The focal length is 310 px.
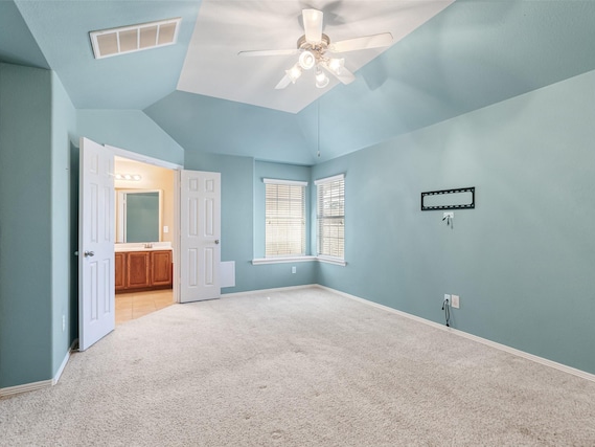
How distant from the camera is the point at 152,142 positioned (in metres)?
4.21

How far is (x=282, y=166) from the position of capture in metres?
5.90

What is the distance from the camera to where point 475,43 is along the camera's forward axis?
260cm

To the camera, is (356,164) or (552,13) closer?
(552,13)

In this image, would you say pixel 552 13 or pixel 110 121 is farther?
pixel 110 121

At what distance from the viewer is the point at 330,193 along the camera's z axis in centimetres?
570

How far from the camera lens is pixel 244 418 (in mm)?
1972

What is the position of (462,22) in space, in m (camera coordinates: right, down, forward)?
(1.33, -1.62, 2.47)

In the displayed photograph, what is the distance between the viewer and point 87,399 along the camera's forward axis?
220 centimetres

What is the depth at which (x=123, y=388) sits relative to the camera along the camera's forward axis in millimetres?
2341

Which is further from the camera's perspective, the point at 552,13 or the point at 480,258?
the point at 480,258

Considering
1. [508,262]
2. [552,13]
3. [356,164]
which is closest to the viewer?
[552,13]

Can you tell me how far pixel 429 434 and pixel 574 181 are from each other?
234 centimetres

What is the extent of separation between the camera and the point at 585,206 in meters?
2.50

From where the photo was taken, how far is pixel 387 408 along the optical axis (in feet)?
6.79

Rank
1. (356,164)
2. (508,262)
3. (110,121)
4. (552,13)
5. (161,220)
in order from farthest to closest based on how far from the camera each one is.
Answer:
(161,220)
(356,164)
(110,121)
(508,262)
(552,13)

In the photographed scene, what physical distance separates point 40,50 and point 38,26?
26 centimetres

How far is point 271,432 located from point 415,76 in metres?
3.38

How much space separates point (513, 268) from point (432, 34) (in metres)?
2.30

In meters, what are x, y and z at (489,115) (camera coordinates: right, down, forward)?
(1.97, -1.10, 3.13)

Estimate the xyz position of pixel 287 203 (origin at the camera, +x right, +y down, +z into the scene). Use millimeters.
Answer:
(-208, -393, 6027)

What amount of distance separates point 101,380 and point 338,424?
191 centimetres

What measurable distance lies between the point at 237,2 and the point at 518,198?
9.78ft
